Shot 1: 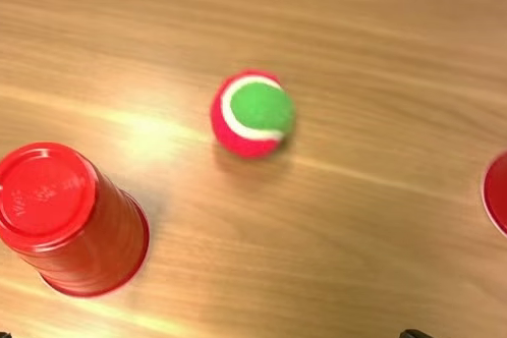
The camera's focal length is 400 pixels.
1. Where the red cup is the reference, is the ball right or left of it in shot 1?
Right
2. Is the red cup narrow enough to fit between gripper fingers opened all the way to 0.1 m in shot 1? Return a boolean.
True
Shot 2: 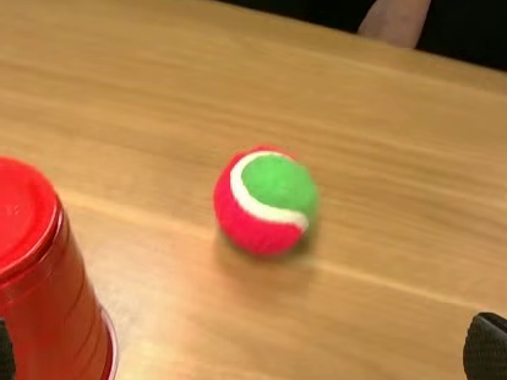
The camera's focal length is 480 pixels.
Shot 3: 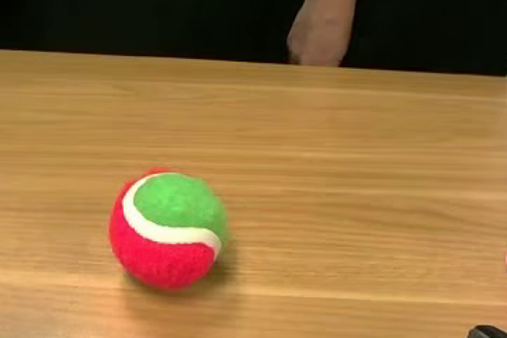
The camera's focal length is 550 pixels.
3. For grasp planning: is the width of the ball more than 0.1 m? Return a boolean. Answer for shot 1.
False
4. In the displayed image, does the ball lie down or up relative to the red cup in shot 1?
Up
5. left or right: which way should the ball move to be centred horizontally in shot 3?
Right
